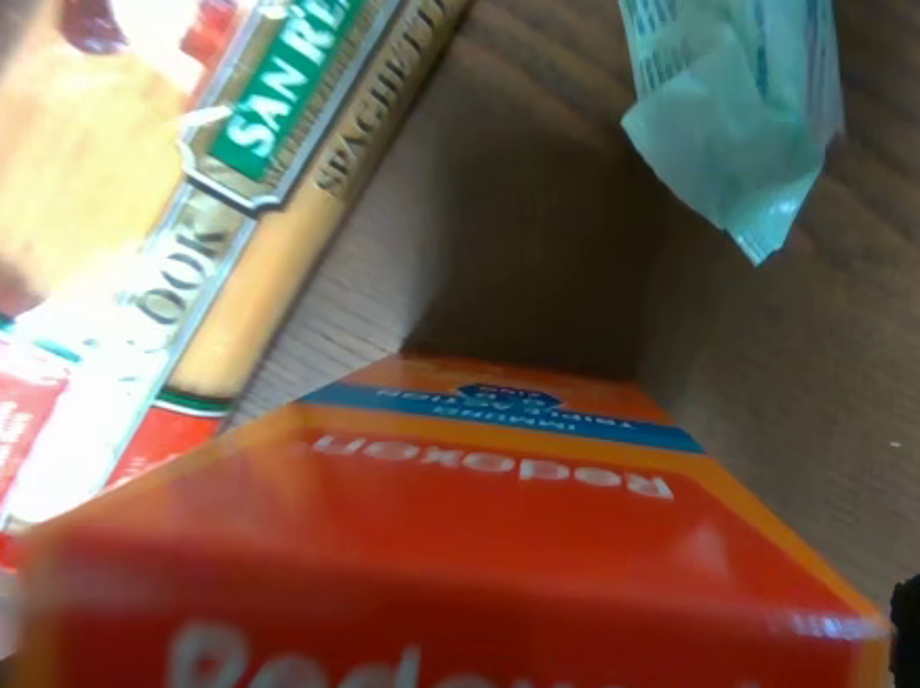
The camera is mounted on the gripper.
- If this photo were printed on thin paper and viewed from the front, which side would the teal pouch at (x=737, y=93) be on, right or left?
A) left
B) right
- B
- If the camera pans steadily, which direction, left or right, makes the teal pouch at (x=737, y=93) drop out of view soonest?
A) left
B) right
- A
